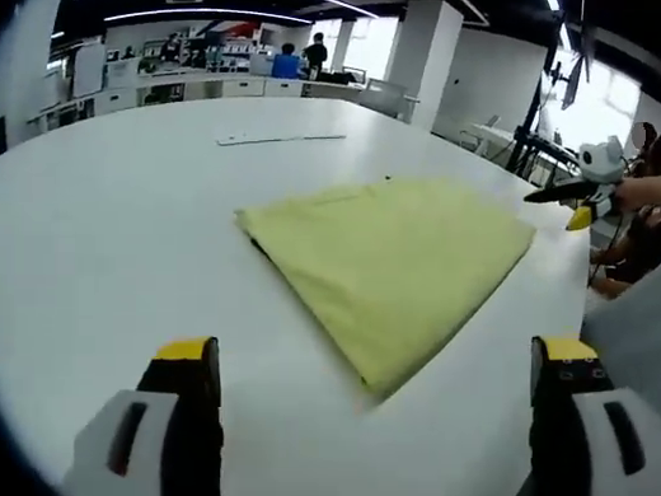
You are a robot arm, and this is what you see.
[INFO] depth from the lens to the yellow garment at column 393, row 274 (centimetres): 22.4
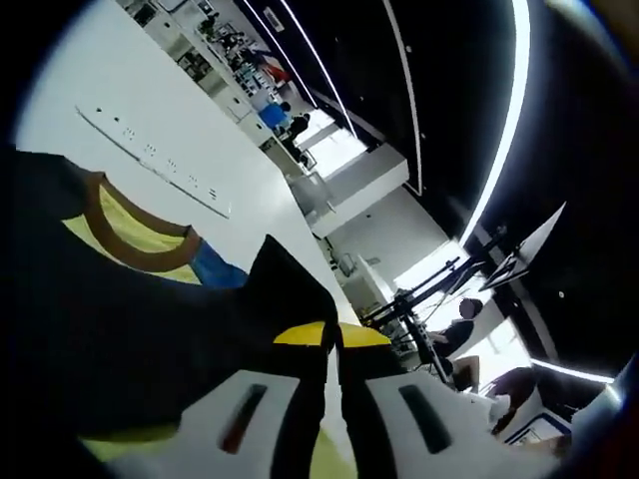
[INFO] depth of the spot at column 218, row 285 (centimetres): 18.2
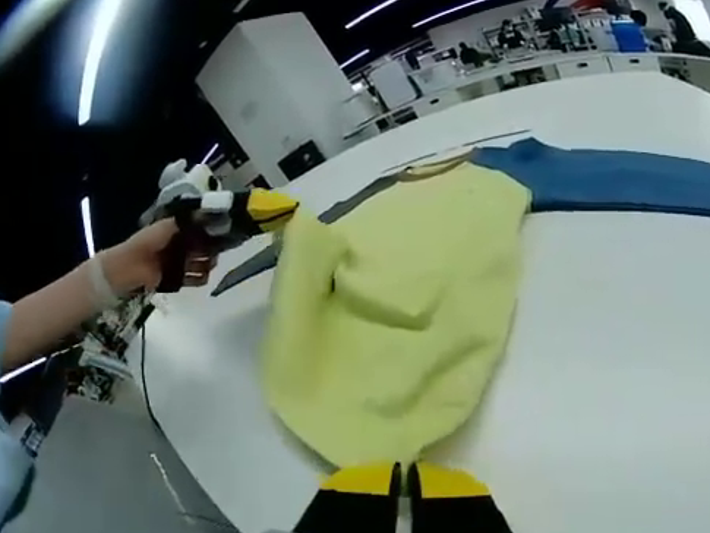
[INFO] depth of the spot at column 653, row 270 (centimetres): 11.4
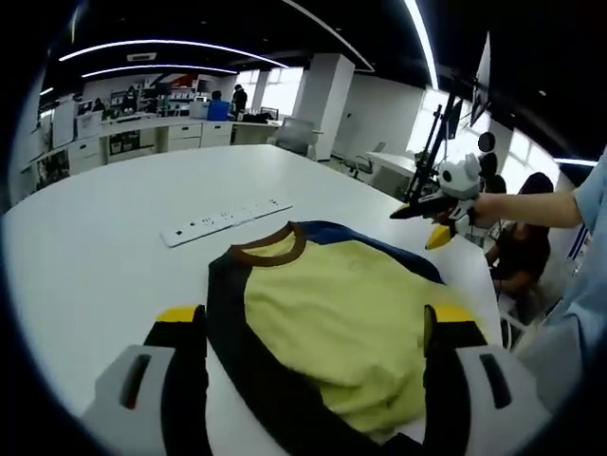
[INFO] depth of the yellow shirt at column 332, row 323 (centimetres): 21.5
